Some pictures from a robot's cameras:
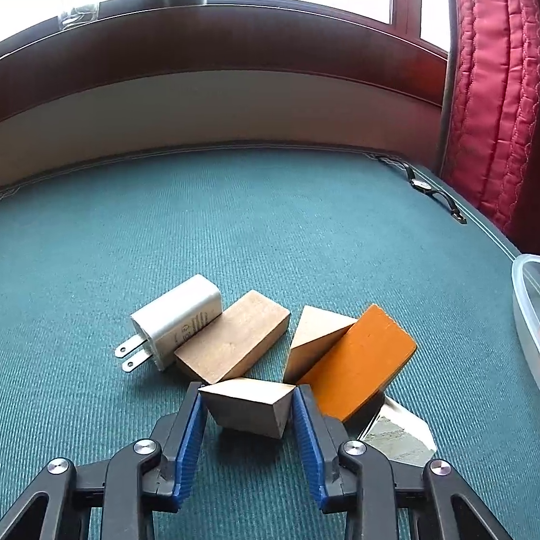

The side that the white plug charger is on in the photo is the left.
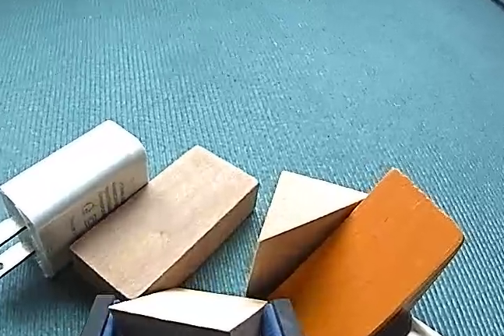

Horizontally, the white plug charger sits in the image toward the left.
